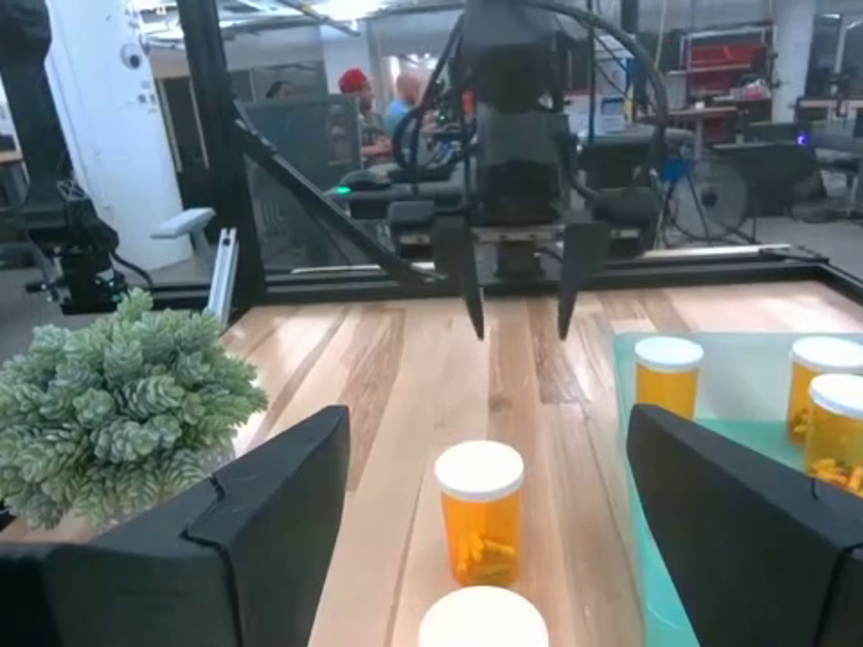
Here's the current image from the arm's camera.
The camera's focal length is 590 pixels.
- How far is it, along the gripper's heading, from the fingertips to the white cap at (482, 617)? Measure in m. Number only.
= 0.067
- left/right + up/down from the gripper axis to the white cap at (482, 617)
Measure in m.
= right 0.007, then down 0.120
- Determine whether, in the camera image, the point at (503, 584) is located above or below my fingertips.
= below
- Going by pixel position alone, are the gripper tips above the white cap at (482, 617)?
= yes
